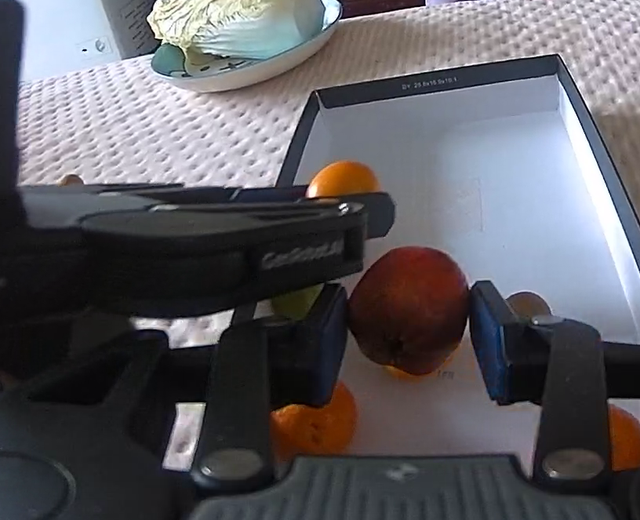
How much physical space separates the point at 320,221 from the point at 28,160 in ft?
1.586

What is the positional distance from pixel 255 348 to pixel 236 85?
453 mm

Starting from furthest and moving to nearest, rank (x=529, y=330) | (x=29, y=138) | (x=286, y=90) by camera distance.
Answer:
(x=29, y=138), (x=286, y=90), (x=529, y=330)

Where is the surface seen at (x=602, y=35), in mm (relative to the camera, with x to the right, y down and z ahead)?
(246, -191, 437)

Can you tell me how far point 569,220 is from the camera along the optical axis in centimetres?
28.8

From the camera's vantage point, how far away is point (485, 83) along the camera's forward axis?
0.364 metres

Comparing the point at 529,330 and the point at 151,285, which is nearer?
the point at 529,330

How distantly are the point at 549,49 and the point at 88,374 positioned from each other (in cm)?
46.6

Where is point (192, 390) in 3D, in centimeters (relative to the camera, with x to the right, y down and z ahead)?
(-2.1, 2.2, 9.3)

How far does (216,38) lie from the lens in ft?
1.745

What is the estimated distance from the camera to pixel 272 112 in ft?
1.557

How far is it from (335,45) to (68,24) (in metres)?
1.670

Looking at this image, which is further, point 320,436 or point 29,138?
point 29,138

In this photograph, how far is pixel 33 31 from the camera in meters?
1.851

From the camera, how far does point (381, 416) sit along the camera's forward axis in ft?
0.778

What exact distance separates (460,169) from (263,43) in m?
0.262

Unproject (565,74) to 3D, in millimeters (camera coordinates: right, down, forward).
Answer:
(151, -113, 324)

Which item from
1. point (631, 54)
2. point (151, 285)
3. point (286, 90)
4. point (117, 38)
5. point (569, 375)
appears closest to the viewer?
point (569, 375)

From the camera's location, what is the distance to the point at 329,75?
1.631 ft

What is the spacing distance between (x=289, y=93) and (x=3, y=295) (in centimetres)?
40.6

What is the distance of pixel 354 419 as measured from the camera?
0.225 metres

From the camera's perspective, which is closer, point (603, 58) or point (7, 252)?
point (7, 252)

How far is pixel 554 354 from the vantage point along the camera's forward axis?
0.084 meters
